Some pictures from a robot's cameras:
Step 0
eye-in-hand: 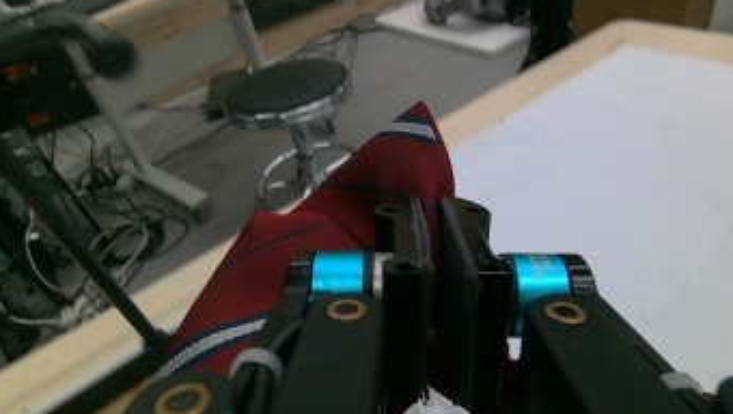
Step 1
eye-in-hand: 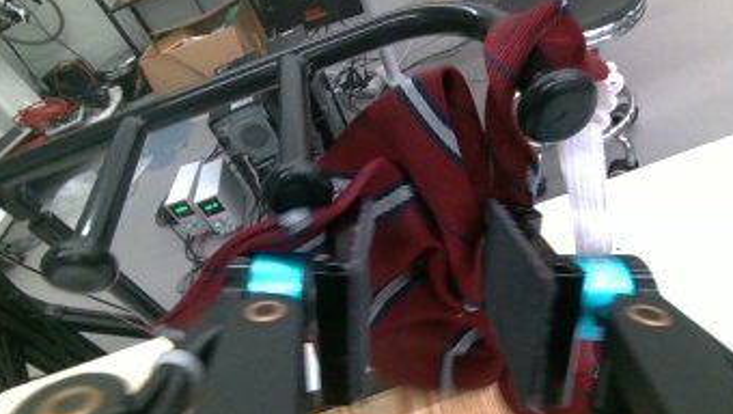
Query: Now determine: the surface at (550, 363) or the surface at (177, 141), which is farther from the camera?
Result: The surface at (177, 141)
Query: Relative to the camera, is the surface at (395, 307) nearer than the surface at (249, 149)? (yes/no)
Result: Yes
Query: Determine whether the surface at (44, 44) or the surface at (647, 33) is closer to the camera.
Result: The surface at (647, 33)
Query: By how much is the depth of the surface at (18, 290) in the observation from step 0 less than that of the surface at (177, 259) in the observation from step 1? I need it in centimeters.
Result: 34 cm
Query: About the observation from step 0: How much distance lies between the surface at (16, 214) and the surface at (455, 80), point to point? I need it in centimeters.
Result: 161 cm
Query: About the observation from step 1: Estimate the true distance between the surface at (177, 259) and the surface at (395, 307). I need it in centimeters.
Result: 154 cm
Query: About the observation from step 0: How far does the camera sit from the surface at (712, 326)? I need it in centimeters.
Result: 23 cm
